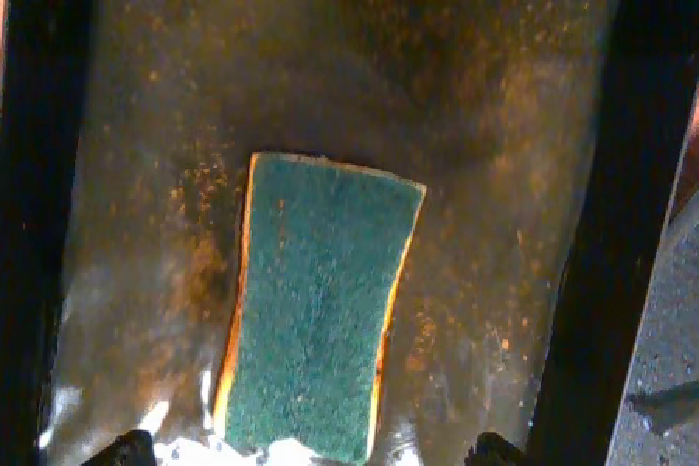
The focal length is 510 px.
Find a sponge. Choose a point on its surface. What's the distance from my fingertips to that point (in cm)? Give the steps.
Where the fingertips would meet: pixel (308, 459), depth ≈ 9.5 cm
Sponge: pixel (319, 303), depth ≈ 14.9 cm
Forward = object depth - fingertip depth = 14.9 - 9.5 = 5.4 cm
Right of the fingertips ≈ 0.3 cm
Down from the fingertips ≈ -2.7 cm
Total distance = sqrt(forward^2 + right^2 + down^2) = sqrt(5.4^2 + 0.3^2 + (-2.7)^2) = 6.0 cm
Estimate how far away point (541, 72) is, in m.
0.173
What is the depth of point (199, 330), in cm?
17.4
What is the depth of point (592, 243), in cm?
17.0
